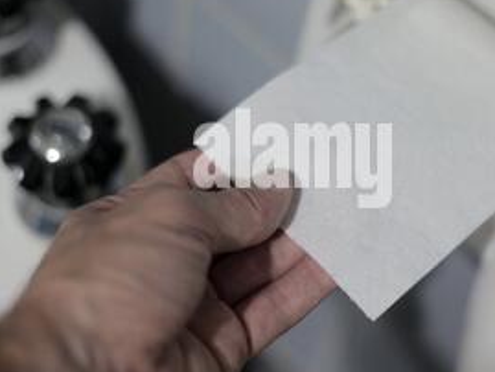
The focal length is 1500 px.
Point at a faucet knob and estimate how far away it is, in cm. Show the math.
Position in the image: (65, 151)
Edge pixels: (2, 153), (124, 151)
Size in the image = √((124 − 2)² + (153 − 151)²) = 122 px
Real size ≈ 5.7 cm
Depth = focal length × real size ÷ size in the image = 1500 × 5.7 ÷ 122 = 70.1 cm
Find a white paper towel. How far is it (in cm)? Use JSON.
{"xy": [435, 135], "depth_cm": 59.9}
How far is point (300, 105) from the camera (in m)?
0.595
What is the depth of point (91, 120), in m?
0.706
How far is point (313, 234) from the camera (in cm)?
58.6
